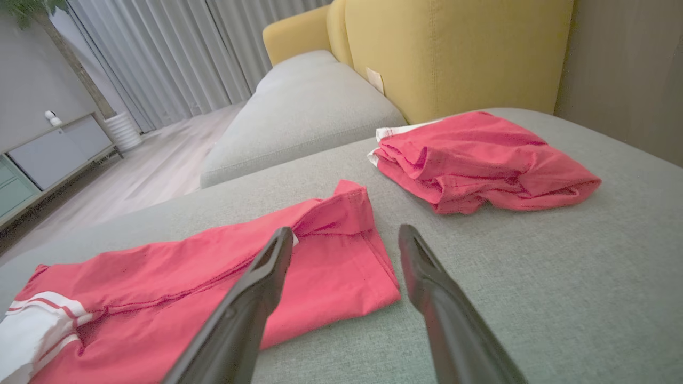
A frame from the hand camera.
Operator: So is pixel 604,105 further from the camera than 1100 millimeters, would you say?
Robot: no
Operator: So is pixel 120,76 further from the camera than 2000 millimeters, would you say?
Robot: yes
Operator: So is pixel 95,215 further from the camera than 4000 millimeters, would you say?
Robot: no
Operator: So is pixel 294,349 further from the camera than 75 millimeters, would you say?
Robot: yes
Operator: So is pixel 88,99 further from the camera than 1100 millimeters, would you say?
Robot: yes
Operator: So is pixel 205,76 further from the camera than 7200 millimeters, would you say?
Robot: no
